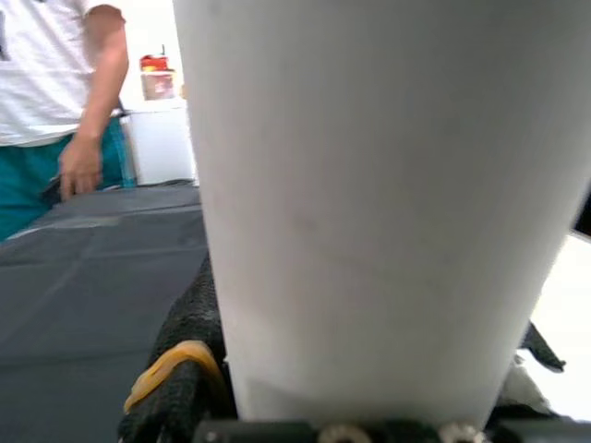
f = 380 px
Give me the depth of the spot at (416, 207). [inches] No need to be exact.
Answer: Roughly 2 in from the viewpoint.
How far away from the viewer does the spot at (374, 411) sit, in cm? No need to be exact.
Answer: Looks like 6 cm.
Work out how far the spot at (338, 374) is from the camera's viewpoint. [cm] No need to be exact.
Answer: Depth: 6 cm.
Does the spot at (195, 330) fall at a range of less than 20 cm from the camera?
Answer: Yes.
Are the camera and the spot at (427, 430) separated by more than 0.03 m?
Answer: Yes.
